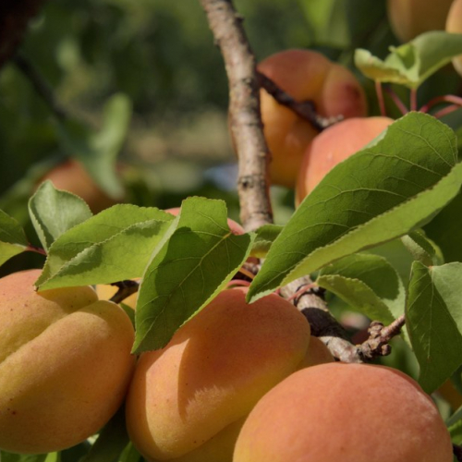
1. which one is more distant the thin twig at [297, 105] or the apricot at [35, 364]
The thin twig.
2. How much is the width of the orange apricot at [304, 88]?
1.8 in.
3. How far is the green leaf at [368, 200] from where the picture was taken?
11.3 in.
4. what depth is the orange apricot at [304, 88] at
17.5 in.
